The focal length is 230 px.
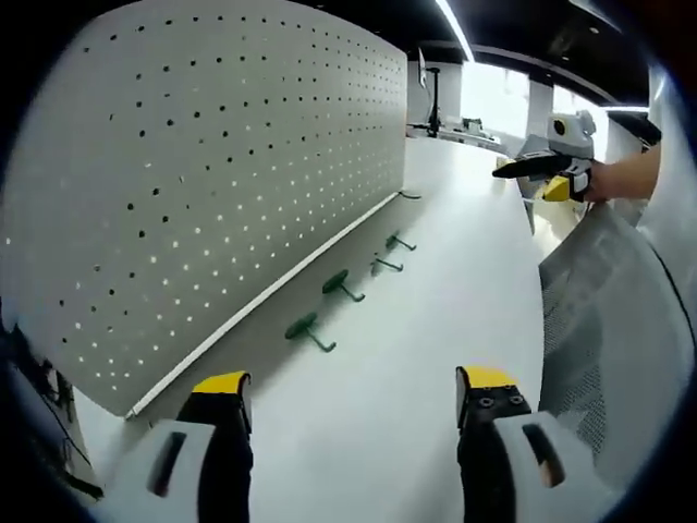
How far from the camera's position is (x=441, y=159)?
37.30 inches

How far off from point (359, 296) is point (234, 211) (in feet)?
0.58

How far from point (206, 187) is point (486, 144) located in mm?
3764

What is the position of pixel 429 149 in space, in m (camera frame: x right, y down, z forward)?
(0.444, -0.664, 1.140)

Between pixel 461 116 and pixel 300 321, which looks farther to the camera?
pixel 461 116

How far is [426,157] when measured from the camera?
0.95m

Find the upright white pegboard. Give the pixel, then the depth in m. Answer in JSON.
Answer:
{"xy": [218, 163], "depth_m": 0.171}

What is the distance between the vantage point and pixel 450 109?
12.961 ft

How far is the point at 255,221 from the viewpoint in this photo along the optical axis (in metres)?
0.24

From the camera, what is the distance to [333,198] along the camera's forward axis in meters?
0.34

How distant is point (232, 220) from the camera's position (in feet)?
0.69

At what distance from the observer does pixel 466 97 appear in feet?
11.86

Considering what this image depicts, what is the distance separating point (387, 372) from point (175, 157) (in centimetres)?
27.4

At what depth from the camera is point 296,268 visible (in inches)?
12.82

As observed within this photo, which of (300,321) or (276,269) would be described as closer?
(300,321)

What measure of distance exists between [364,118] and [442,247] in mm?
258

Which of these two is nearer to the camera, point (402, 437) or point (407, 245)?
point (402, 437)

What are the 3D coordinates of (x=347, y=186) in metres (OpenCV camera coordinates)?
(-0.006, -0.132, 0.366)
